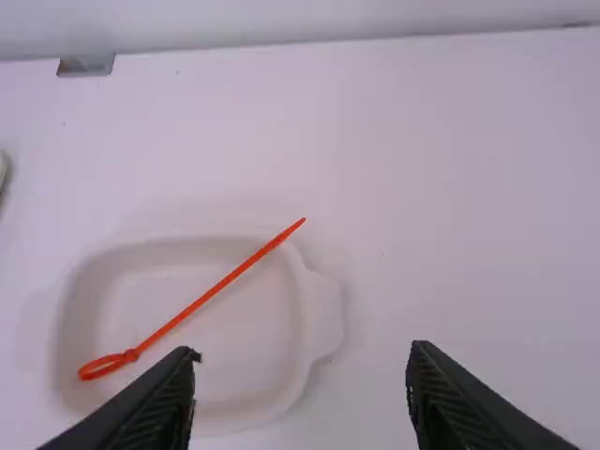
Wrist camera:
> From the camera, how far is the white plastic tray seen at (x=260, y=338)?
29.5 centimeters
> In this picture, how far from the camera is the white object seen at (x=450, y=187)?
34.7 centimeters
